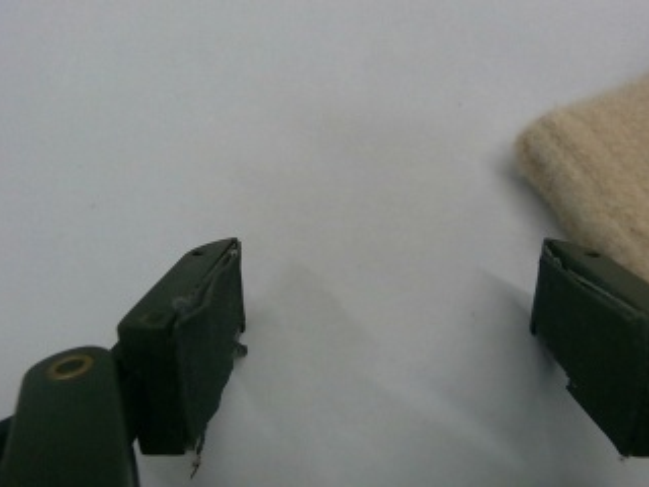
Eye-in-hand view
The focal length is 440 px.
Q: How long would a straight line from point (x=207, y=122) to point (x=61, y=43) be?
A) 4.8 inches
B) 2.8 inches
A: B
Q: Estimate the real-world distance between point (x=516, y=356) and point (x=35, y=124).
A) 6.4 inches
B) 4.2 inches
A: A
Q: Point (x=207, y=122) closer than 10 inches to the lens?
A) Yes
B) No
A: A
Q: Point (x=637, y=218): less than 2 inches from camera?
A) Yes
B) No
A: B
Q: Could you check if point (x=516, y=356) is closer to the camera than 2 inches?
A) No
B) Yes
A: A
Q: Camera-to-point (x=61, y=43) range?
A) 3.3 inches
B) 6.6 inches
A: B
